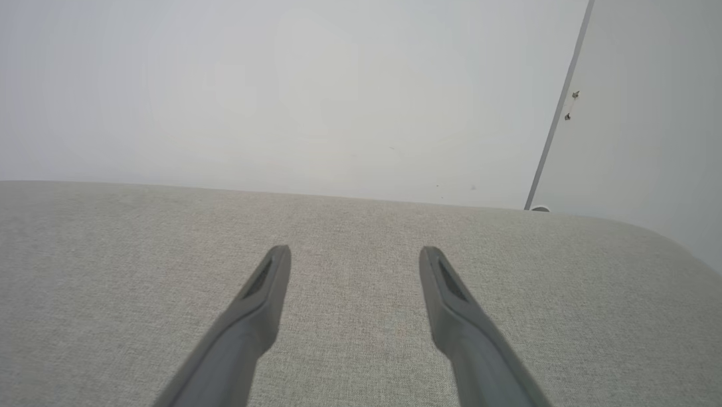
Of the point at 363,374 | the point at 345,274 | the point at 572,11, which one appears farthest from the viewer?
the point at 572,11

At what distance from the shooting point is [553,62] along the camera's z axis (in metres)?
0.552

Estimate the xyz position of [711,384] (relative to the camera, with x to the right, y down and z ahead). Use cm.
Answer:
(23.2, 11.9, 20.2)

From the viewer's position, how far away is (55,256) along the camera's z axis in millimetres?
329

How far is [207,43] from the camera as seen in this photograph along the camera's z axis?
542 millimetres

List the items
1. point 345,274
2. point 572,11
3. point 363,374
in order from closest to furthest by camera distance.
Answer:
point 363,374 < point 345,274 < point 572,11

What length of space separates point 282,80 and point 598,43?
1.693 ft

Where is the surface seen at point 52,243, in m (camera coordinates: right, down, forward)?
(-0.352, 0.044, 0.353)

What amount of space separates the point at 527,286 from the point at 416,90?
0.385m

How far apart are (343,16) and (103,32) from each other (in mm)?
402

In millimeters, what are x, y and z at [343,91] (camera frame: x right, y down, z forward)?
(-30, -189, 567)

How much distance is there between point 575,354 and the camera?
22.3cm

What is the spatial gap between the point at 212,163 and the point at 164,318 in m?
0.420

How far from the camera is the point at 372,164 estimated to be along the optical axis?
0.611m

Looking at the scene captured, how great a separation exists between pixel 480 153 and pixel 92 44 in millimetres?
696

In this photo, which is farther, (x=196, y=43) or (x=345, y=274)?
(x=196, y=43)

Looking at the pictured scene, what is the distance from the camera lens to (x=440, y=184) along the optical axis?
2.049 feet

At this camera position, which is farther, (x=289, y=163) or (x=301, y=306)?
(x=289, y=163)

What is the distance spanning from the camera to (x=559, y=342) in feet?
0.763

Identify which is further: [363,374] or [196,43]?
[196,43]

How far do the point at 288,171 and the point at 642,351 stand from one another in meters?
0.542

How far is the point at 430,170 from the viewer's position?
2.016 feet

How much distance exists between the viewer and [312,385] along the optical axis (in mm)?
199
